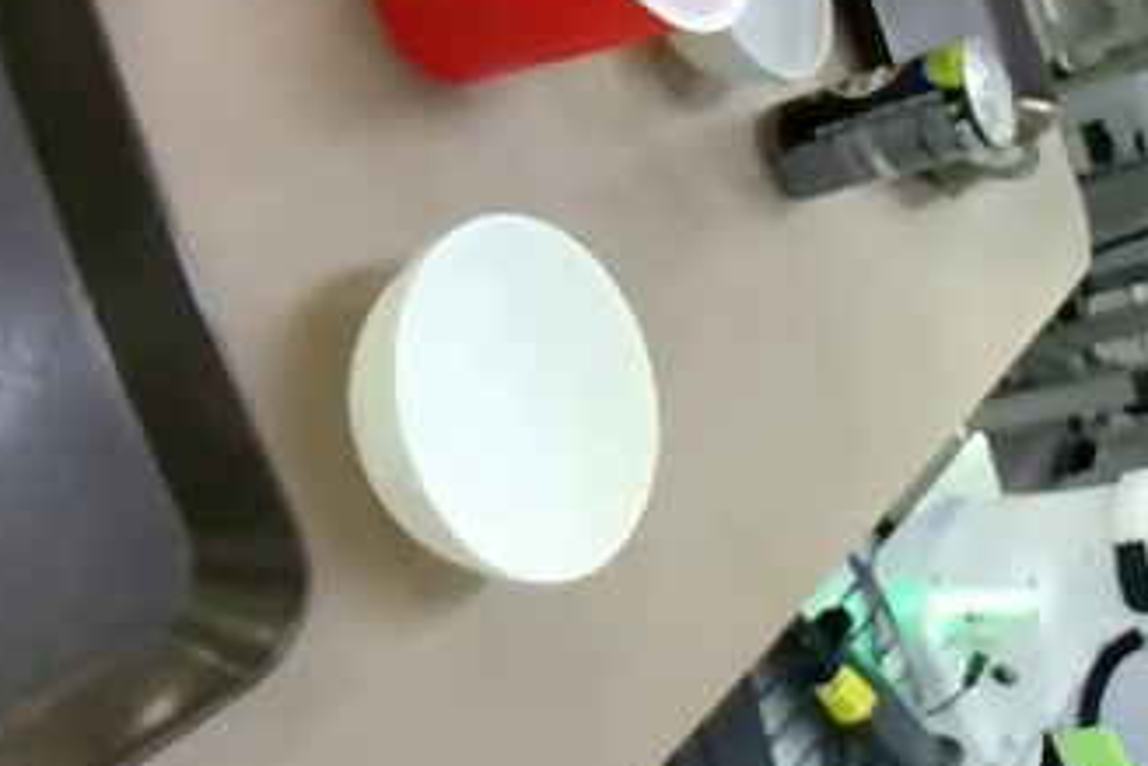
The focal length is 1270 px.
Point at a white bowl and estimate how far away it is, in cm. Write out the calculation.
Pixel: (502, 383)
Edge pixels: (504, 215), (504, 575)
Span in the image = 575 - 215 = 360 px
True span: about 10.8 cm
Distance from the camera = focal length * true span / span in the image = 1270 * 10.8 / 360 = 38.1 cm
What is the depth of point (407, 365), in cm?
33.9
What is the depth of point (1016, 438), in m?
3.024
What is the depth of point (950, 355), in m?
0.739
